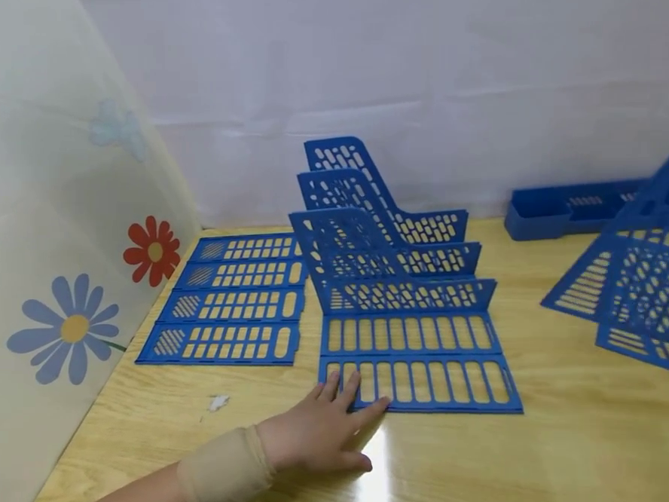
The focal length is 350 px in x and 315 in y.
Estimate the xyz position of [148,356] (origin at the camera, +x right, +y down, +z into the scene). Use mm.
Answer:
(-302, 188, 564)

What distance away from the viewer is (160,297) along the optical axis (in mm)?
663

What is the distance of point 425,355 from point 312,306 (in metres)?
0.20

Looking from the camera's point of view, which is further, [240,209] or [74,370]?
[240,209]

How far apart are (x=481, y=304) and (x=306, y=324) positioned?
0.885 feet

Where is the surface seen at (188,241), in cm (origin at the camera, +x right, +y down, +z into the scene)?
(-32.7, -2.3, 77.7)

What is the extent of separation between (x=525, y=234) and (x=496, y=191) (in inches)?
3.94

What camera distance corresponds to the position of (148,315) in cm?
63.2

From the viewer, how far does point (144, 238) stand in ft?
2.10

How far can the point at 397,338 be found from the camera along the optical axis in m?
0.54

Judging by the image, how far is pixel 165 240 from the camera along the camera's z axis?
0.69 meters

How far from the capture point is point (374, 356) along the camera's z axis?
51.5 cm

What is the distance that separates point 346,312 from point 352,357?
8.6 cm

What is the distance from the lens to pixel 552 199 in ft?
2.01

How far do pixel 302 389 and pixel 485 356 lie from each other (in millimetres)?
257

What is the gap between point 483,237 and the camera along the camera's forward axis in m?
0.69

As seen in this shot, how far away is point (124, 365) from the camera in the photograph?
0.56m

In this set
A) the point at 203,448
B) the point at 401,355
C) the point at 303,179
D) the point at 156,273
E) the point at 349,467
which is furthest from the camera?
the point at 156,273

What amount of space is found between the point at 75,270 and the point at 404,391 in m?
0.51

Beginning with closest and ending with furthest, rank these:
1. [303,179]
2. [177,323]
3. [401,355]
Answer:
[303,179], [401,355], [177,323]

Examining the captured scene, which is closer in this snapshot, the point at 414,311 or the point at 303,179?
the point at 303,179

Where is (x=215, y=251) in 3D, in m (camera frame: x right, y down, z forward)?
(-0.255, 0.002, 0.749)

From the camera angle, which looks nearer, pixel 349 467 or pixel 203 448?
pixel 203 448
